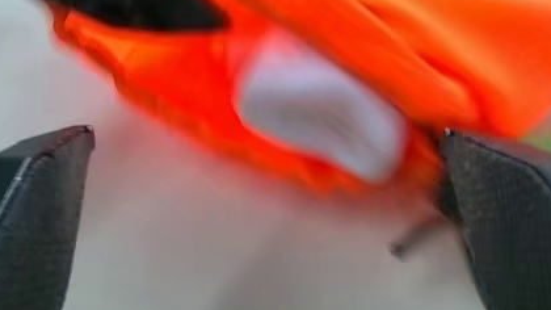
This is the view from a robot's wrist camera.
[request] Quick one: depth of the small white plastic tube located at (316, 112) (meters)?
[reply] 0.120 meters
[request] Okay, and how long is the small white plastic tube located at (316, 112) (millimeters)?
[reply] 44 millimeters
